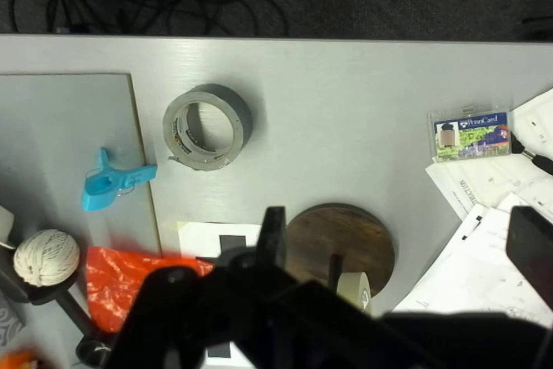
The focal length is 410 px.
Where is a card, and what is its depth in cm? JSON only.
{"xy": [471, 136], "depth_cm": 51.9}
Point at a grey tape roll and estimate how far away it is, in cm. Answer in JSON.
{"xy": [240, 116], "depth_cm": 51.3}
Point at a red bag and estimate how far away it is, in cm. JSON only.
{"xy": [117, 284], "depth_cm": 63.6}
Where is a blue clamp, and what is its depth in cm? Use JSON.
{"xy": [105, 185], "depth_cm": 52.9}
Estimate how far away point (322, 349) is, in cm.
8.2
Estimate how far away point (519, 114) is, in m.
0.511
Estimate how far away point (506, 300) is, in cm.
61.0
